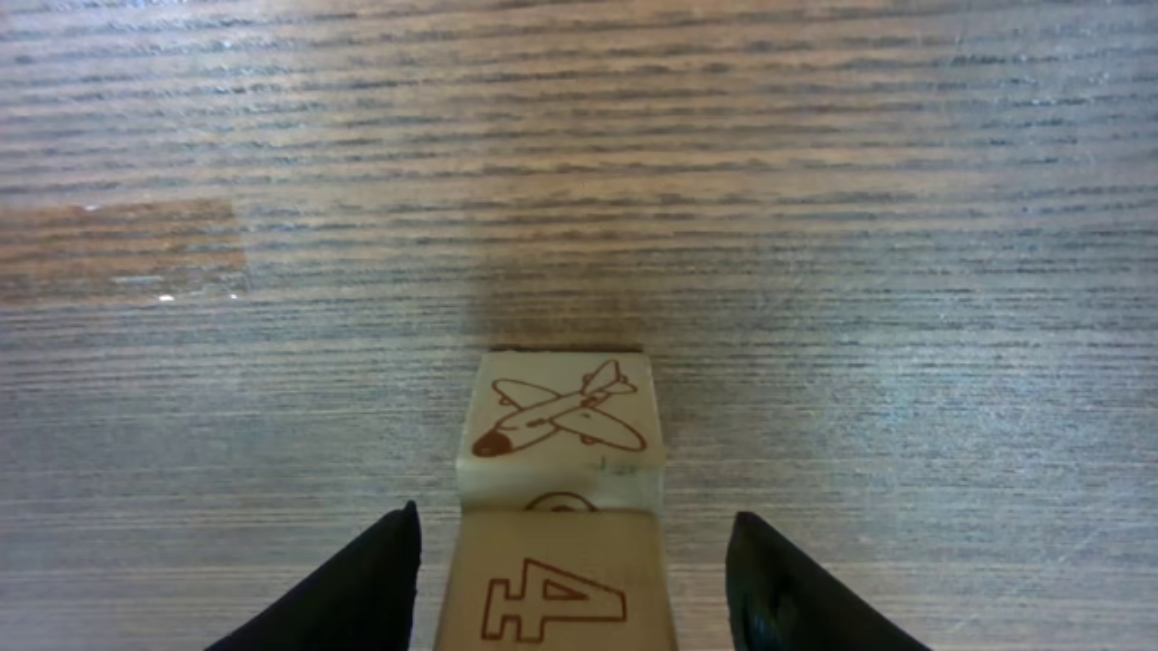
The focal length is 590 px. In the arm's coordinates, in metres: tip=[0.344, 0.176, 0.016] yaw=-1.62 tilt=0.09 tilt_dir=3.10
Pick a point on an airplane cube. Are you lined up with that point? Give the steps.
Airplane cube: at (561, 452)
Spot straight below the gripper: (573, 429)
Error right in the picture ≈ -0.002 m
Error up in the picture ≈ 0.020 m (as if seen from straight overhead; perspective puts the point's pixel below the landing spot)
Picture right, in the arm's axes = (cos(yaw), sin(yaw)) = (cos(-1.62), sin(-1.62)) = (-0.049, -0.999)
Picture up, in the arm's axes = (-sin(yaw), cos(yaw)) = (0.999, -0.049)
Move = error right × picture right + error up × picture up = -0.002 × (-0.049, -0.999) + 0.020 × (0.999, -0.049) = (0.020, 0.001) m
New position = tip + move = (0.344, 0.176) + (0.020, 0.001) = (0.364, 0.177) m
Distance to move = √(0.020² + 0.001²) = 0.02002 m
Lined up (within 0.02 m)? 0.02002 ≥ 0.02, so no
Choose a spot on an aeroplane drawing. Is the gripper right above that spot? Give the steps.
Aeroplane drawing: at (552, 413)
Spot straight below the gripper: (573, 429)
Error right in the picture ≈ -0.003 m
Error up in the picture ≈ 0.020 m
Picture right, in the arm's axes = (cos(yaw), sin(yaw)) = (cos(-1.62), sin(-1.62)) = (-0.049, -0.999)
Picture up, in the arm's axes = (-sin(yaw), cos(yaw)) = (0.999, -0.049)
Move = error right × picture right + error up × picture up = -0.003 × (-0.049, -0.999) + 0.020 × (0.999, -0.049) = (0.020, 0.002) m
New position = tip + move = (0.344, 0.176) + (0.020, 0.002) = (0.364, 0.178) m
Distance to move = √(0.020² + 0.002²) = 0.02010 m
Lined up (within 0.02 m)? 0.02010 ≥ 0.02, so no
